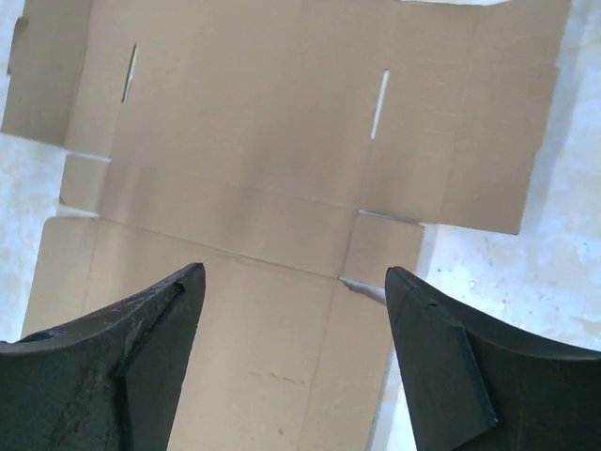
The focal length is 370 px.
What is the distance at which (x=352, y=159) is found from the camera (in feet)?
1.02

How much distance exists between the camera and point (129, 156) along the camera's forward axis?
370mm

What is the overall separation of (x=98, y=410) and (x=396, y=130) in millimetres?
286

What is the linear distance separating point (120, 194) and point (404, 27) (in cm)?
30.8

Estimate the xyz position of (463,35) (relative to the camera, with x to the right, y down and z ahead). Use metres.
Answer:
(0.132, -0.156, 0.294)

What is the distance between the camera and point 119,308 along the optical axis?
0.10m

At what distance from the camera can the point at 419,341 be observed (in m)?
0.11

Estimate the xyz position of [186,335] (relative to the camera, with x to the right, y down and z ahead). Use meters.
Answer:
(-0.040, 0.038, 0.129)

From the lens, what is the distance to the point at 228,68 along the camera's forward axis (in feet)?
1.14

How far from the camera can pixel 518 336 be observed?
0.264ft

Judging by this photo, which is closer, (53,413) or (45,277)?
(53,413)

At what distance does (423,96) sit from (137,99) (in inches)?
10.91

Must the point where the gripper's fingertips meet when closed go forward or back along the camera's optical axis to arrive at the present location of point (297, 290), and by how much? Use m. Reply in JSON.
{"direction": "forward", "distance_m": 0.170}

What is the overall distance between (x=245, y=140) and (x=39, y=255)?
262mm

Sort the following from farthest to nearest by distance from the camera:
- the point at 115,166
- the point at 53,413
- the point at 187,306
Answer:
the point at 115,166, the point at 187,306, the point at 53,413

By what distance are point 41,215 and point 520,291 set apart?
468 millimetres

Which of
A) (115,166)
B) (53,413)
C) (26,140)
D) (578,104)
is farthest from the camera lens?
(26,140)

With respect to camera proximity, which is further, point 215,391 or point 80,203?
point 80,203

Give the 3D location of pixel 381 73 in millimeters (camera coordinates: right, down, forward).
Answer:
(69, -131, 309)

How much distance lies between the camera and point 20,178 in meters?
0.41

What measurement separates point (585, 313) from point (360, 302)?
16.3 centimetres

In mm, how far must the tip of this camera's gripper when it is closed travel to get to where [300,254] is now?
171

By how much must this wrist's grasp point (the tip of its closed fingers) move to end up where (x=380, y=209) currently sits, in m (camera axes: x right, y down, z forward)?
(0.070, -0.036, 0.156)

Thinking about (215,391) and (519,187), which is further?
(215,391)

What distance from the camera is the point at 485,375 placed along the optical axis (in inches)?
2.89

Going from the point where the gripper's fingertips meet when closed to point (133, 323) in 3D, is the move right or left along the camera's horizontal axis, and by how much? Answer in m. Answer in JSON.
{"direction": "left", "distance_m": 0.037}

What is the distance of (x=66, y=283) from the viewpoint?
1.258ft
